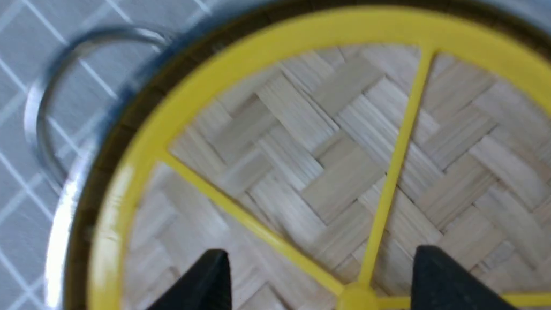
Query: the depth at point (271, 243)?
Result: 186 mm
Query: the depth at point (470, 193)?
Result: 174 mm
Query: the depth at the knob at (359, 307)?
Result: 175 mm
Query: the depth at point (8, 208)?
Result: 309 mm
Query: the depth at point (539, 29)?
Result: 196 mm
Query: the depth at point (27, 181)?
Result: 309 mm
